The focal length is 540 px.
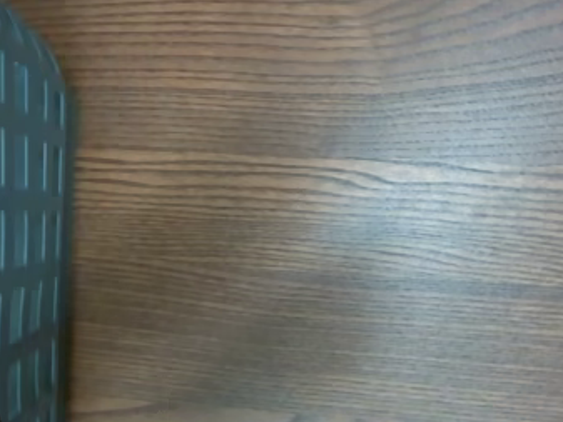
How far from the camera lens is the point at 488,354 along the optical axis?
0.334 m

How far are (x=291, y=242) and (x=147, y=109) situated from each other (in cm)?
12.7

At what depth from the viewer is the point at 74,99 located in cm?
35.8

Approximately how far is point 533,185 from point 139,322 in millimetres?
265

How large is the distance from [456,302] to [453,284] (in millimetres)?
12

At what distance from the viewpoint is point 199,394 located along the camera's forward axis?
1.147 ft

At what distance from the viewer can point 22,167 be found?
284 millimetres

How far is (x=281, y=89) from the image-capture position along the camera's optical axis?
1.140 ft

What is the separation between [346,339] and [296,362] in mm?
36

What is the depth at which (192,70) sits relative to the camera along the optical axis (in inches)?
13.89

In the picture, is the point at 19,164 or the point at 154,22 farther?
the point at 154,22

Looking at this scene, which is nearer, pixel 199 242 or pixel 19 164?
pixel 19 164

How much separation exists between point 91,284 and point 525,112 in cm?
29.7

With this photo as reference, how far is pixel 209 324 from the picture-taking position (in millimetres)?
350

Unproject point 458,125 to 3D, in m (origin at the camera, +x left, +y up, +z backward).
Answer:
(-0.109, 0.052, -0.338)

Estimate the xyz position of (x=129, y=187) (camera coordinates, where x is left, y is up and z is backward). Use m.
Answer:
(0.099, 0.015, -0.356)

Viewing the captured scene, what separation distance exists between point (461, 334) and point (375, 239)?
81mm

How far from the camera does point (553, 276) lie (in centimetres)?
33.1

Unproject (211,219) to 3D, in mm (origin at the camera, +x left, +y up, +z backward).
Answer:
(45, -6, -351)

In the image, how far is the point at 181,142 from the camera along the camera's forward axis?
1.158 ft
